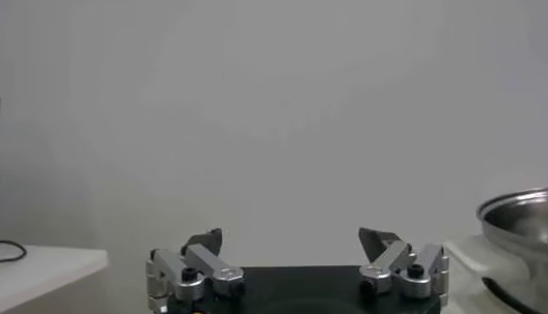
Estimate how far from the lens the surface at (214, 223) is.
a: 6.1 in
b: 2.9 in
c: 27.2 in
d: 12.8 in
c: 27.2 in
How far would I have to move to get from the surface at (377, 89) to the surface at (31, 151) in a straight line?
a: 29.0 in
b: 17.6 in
a: 29.0 in
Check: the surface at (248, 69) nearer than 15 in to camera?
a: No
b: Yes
a: No
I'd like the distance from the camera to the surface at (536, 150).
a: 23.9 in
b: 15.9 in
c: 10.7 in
a: 23.9 in
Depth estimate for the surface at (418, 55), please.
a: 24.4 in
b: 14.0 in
a: 24.4 in
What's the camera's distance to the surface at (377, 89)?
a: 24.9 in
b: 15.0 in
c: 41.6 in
a: 24.9 in
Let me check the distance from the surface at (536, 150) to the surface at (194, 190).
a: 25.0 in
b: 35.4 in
a: 25.0 in
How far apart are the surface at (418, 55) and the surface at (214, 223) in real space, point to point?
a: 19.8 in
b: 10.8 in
a: 19.8 in
